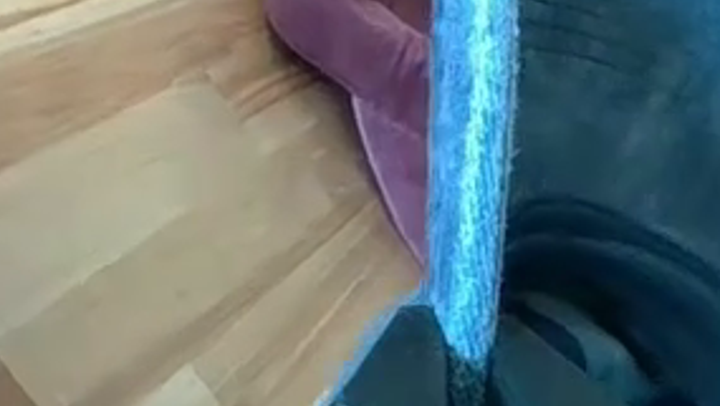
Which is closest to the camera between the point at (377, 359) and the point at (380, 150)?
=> the point at (377, 359)
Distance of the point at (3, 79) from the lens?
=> approx. 288 millimeters
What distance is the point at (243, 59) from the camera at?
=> approx. 364 millimeters
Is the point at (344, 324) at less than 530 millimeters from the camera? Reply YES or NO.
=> YES
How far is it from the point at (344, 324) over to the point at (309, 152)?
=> approx. 79 millimeters
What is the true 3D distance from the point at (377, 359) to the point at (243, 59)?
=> approx. 290 millimeters
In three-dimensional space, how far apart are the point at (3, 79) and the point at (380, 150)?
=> approx. 160 millimeters
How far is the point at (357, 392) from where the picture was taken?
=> approx. 81 millimeters
